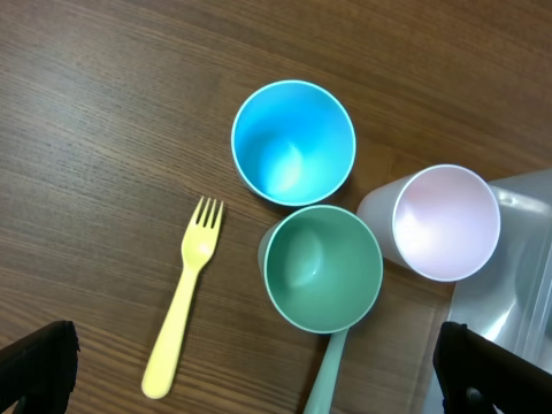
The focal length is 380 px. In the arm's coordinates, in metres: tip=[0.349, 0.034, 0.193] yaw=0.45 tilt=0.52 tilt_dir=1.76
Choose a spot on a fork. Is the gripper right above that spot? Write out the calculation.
Fork: at (202, 230)
Going straight down, the gripper lands at: (220, 260)
Offset right in the picture: about -0.014 m
Offset up in the picture: about 0.024 m
Picture right, in the arm's axes = (cos(yaw), sin(yaw)) = (cos(0.45), sin(0.45)) = (0.900, 0.435)
Picture up, in the arm's axes = (-sin(yaw), cos(yaw)) = (-0.435, 0.900)
Move = offset right * picture right + offset up * picture up = -0.014 * (0.900, 0.435) + 0.024 * (-0.435, 0.900) = (-0.023, 0.016) m
Goal = tip + move = (0.349, 0.034) + (-0.023, 0.016) = (0.326, 0.050) m
Distance to move = sqrt((-0.023)^2 + 0.016^2) = 0.028 m
Lined up (within 0.02 m)? 0.028 >= 0.02, so no
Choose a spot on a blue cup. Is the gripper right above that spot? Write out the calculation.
Blue cup: at (294, 145)
Going straight down, the gripper lands at: (220, 260)
Offset right in the picture: about 0.060 m
Offset up in the picture: about 0.094 m
Picture right, in the arm's axes = (cos(yaw), sin(yaw)) = (cos(0.45), sin(0.45)) = (0.900, 0.435)
Picture up, in the arm's axes = (-sin(yaw), cos(yaw)) = (-0.435, 0.900)
Move = offset right * picture right + offset up * picture up = 0.060 * (0.900, 0.435) + 0.094 * (-0.435, 0.900) = (0.013, 0.111) m
Goal = tip + move = (0.349, 0.034) + (0.013, 0.111) = (0.362, 0.145) m
Distance to move = sqrt(0.013^2 + 0.111^2) = 0.112 m
Lined up (within 0.02 m)? 0.112 >= 0.02, so no
